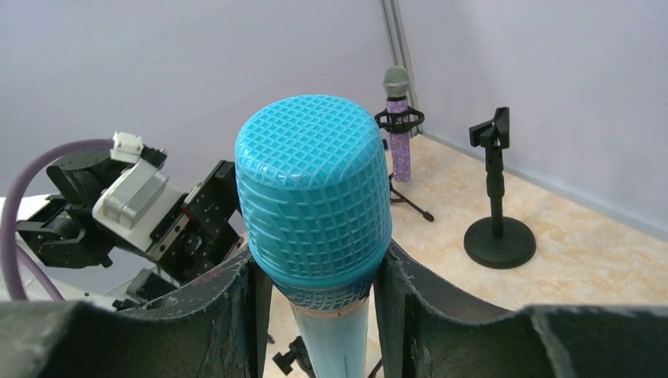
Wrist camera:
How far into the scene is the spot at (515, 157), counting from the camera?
About 714 mm.
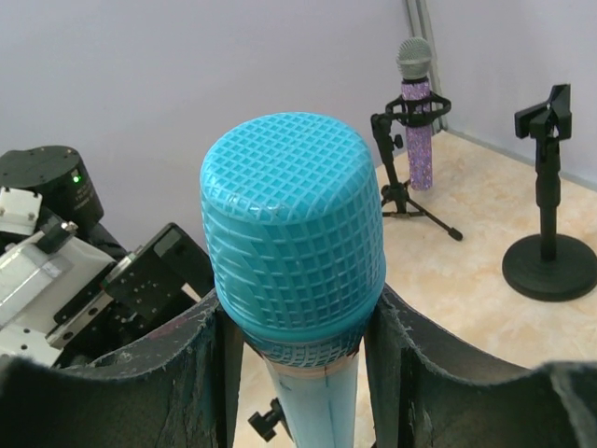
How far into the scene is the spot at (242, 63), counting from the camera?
About 711 mm.
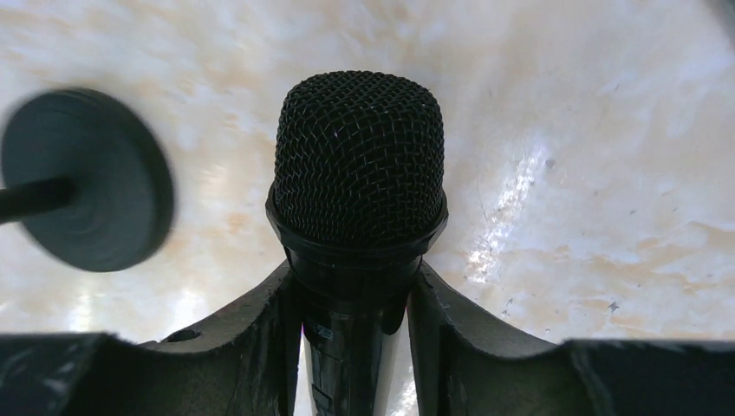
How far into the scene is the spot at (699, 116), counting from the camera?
About 161 mm.
